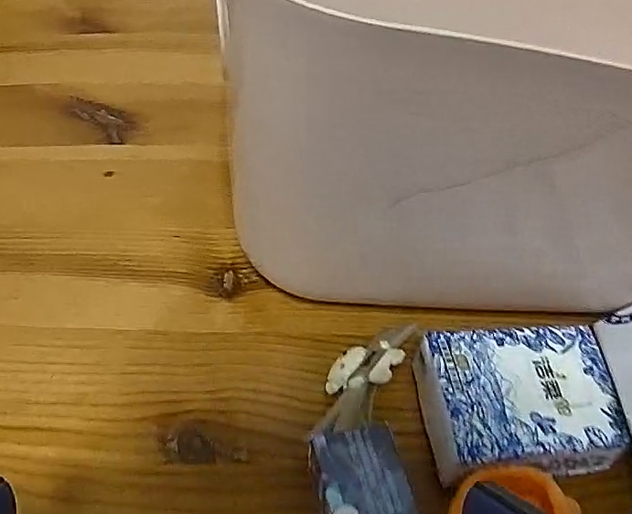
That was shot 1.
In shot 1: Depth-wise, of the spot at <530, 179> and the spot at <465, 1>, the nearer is the spot at <530, 179>.
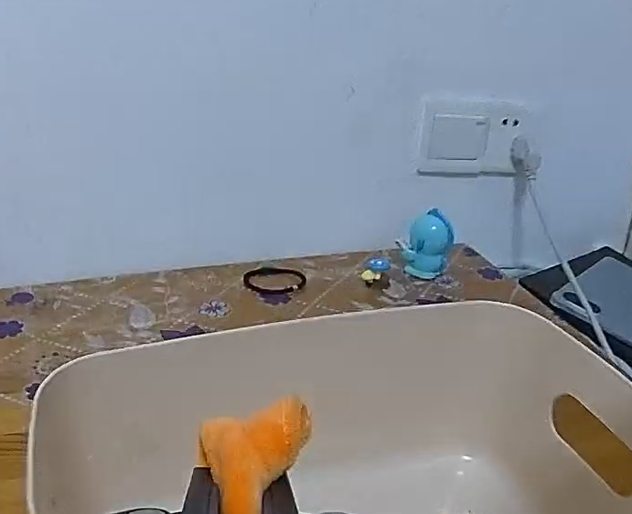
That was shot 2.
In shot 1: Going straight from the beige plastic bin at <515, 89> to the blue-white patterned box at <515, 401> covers 0.093 m.
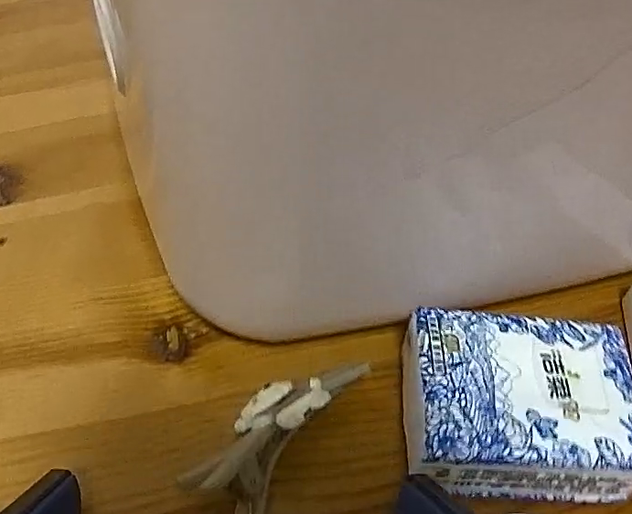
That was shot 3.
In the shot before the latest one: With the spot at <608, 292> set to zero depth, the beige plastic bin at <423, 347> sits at -0.389 m.
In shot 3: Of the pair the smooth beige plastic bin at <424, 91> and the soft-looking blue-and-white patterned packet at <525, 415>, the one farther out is the soft-looking blue-and-white patterned packet.
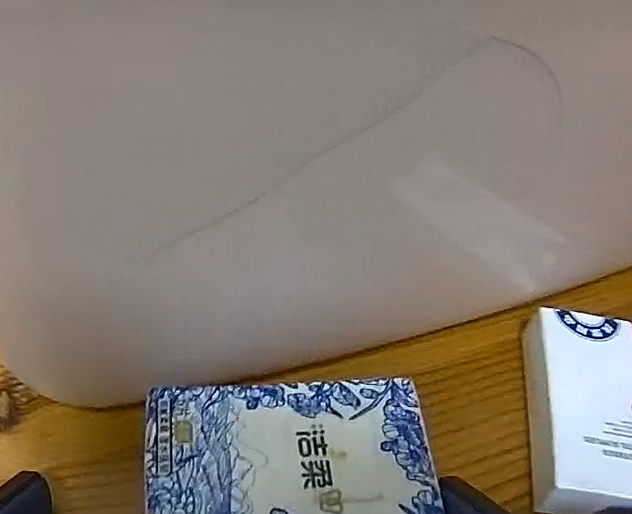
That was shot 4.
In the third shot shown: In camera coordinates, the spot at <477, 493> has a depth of 0.159 m.
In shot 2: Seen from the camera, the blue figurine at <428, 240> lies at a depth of 0.683 m.
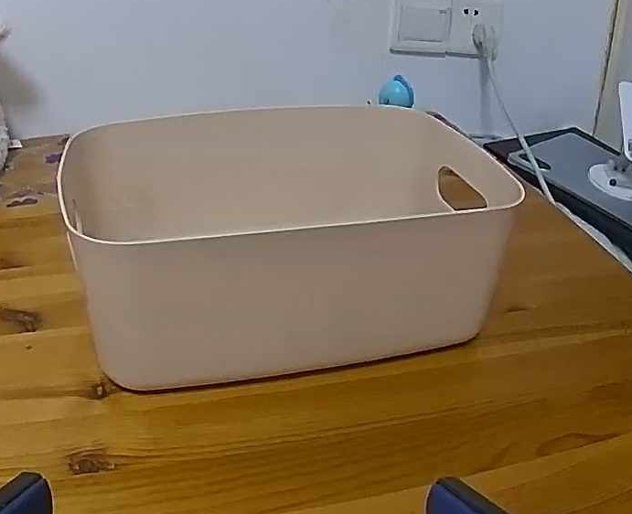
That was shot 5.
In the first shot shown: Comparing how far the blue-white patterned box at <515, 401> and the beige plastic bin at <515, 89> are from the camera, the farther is the blue-white patterned box.
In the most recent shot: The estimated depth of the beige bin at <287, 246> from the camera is 0.369 m.
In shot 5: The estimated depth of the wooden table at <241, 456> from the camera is 0.376 m.
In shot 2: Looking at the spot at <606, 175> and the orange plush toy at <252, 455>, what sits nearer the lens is the orange plush toy at <252, 455>.
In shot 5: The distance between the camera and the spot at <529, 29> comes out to 0.939 m.
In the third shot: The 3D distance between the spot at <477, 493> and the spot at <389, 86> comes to 0.100 m.
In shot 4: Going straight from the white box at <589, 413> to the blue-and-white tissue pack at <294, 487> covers 0.082 m.
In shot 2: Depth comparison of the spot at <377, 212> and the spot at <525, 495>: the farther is the spot at <377, 212>.
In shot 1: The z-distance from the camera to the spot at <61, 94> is 0.300 m.
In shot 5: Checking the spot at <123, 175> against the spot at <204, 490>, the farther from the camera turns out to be the spot at <123, 175>.
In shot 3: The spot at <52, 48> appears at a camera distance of 0.306 m.
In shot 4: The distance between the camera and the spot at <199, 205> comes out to 0.115 m.
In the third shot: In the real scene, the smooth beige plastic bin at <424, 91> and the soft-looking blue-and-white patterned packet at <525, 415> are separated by 0.081 m, point to point.
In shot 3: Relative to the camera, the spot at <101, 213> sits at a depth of 0.223 m.
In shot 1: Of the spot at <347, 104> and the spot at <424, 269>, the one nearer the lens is the spot at <347, 104>.
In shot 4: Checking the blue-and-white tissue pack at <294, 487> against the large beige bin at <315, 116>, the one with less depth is the large beige bin.
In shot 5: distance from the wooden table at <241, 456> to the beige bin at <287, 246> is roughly 0.122 m
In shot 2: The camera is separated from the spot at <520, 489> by 0.403 m.
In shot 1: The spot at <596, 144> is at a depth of 0.169 m.
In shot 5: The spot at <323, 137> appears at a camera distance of 0.563 m.
